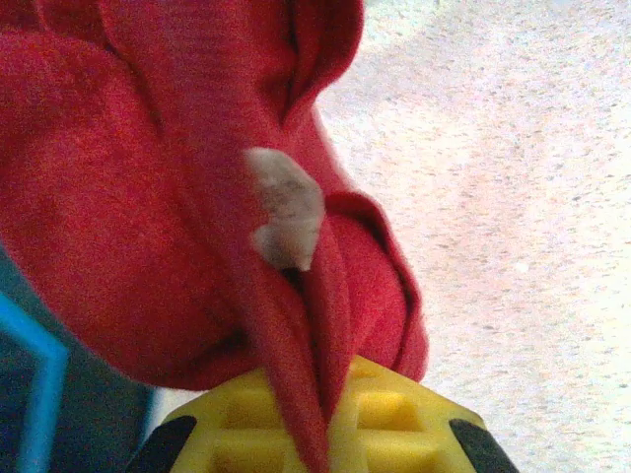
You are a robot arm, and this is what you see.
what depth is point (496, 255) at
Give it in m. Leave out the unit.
0.355

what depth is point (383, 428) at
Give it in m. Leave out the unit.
0.072

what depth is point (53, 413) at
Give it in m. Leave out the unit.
0.461

